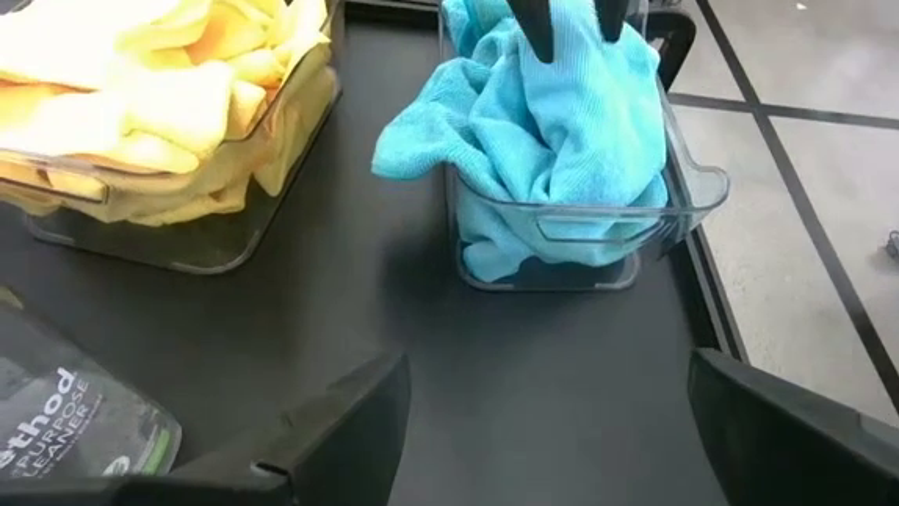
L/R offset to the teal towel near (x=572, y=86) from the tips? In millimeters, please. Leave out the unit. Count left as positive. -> -27
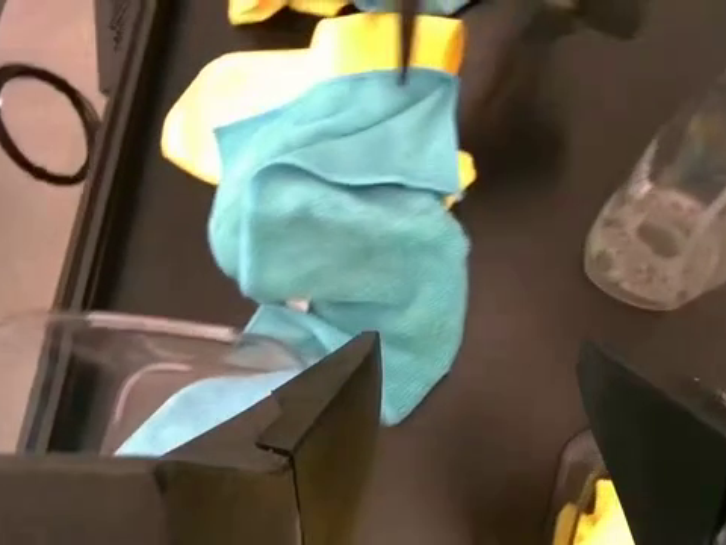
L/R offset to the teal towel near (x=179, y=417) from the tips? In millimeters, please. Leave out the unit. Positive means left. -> 123
